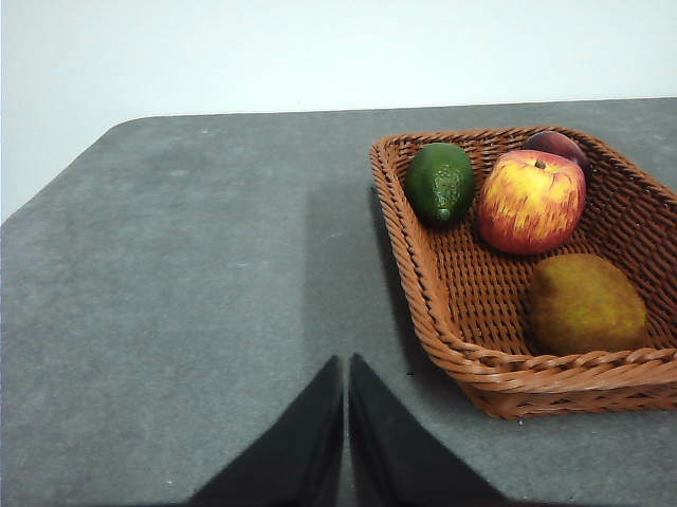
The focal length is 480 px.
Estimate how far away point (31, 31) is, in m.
0.611
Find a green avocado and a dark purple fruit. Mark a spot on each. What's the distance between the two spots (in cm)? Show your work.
Green avocado: at (441, 181), depth ~ 36.1 cm
Dark purple fruit: at (555, 145), depth ~ 36.9 cm
Offset across the image ~ 9.3 cm
Depth offset = 36.9 - 36.1 = 0.8 cm
Straight-line distance = sqrt(offset across the image**2 + depth offset**2) = sqrt(9.3**2 + 0.8**2) = 9.3 cm
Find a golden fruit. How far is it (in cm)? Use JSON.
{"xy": [585, 303], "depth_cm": 24.3}
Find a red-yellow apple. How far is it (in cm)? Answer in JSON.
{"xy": [531, 201], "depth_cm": 31.4}
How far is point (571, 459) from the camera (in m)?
0.228
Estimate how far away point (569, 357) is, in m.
0.198
